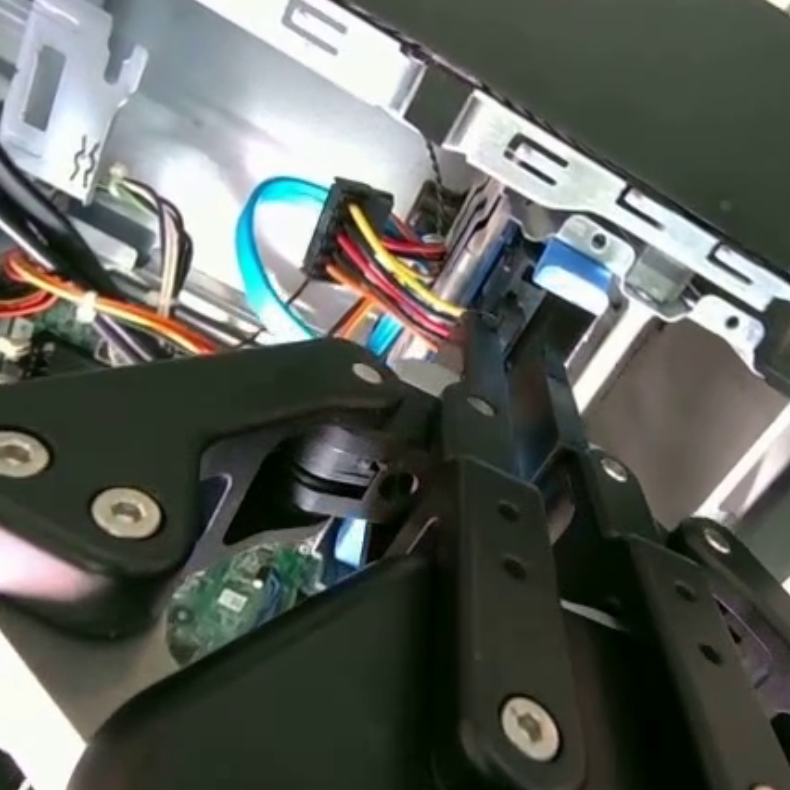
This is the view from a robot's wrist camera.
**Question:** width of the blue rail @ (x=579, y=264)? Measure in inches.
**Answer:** 0.4 in

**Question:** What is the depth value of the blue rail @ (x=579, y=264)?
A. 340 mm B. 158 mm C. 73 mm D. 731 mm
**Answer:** B.

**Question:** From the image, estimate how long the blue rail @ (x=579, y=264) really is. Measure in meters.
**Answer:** 0.018 m

